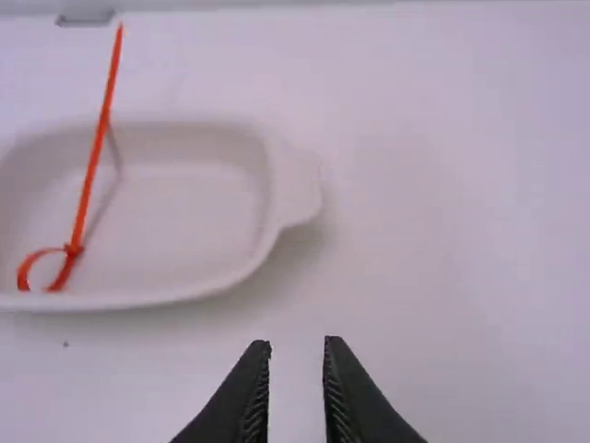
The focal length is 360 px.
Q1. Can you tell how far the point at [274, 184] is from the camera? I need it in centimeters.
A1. Approx. 21.0cm.

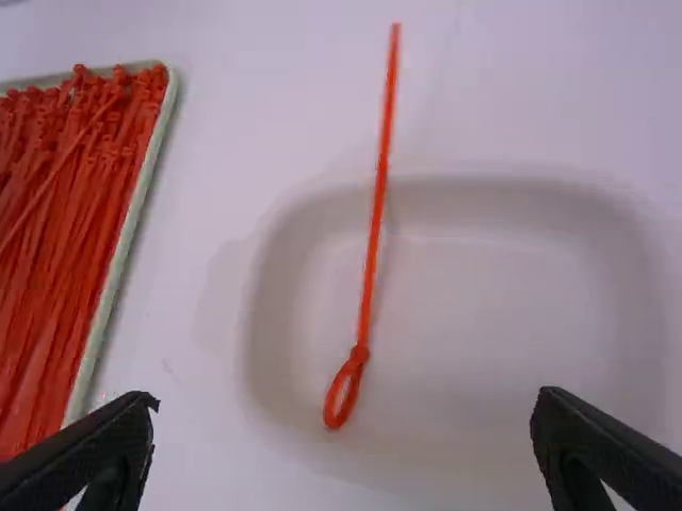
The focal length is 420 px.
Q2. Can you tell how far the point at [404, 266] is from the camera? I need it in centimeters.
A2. Approx. 23.4cm.

